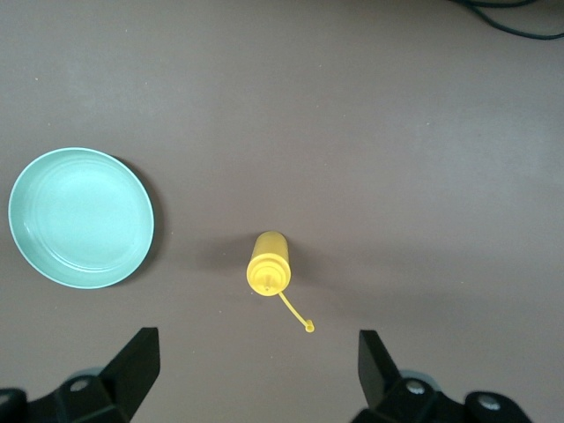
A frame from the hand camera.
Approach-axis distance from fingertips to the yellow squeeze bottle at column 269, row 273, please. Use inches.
Something like 7.4 inches.
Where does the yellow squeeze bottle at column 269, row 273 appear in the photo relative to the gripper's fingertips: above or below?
The yellow squeeze bottle at column 269, row 273 appears above the gripper's fingertips in the photo.
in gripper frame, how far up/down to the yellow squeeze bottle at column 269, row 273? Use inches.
It's 1.0 inches down in the gripper's frame.
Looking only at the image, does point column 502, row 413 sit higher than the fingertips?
No.
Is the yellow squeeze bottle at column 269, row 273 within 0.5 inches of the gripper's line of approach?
no
